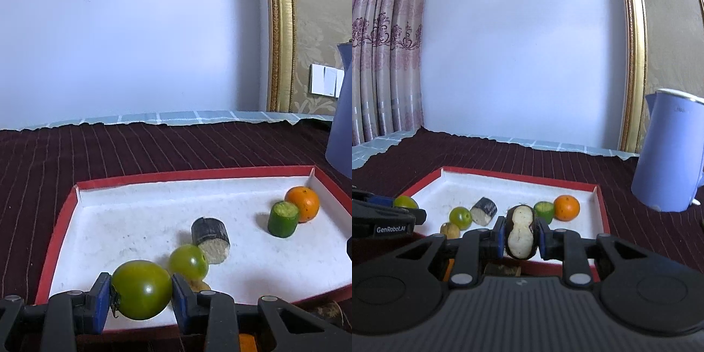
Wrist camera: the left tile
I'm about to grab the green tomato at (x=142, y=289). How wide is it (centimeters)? 2.7 centimeters.
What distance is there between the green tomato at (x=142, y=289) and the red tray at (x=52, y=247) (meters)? 0.137 meters.
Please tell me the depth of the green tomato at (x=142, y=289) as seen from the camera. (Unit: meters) 0.131 meters.
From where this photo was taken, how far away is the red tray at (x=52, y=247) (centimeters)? 24.3 centimeters.
